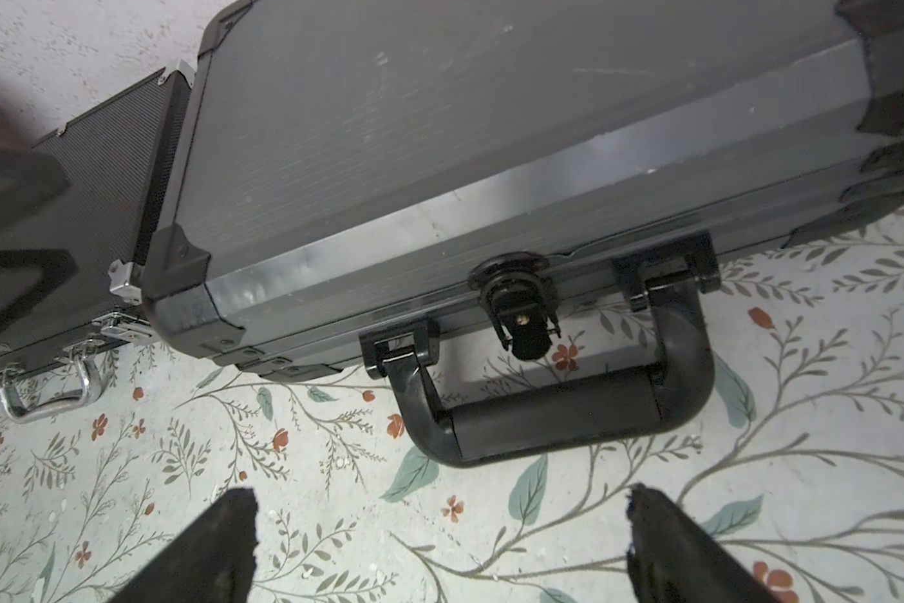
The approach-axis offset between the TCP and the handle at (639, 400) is 7.5 cm.
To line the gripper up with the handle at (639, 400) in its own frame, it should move 8.0 cm to the right and 3.7 cm down.
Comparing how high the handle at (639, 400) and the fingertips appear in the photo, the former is higher.
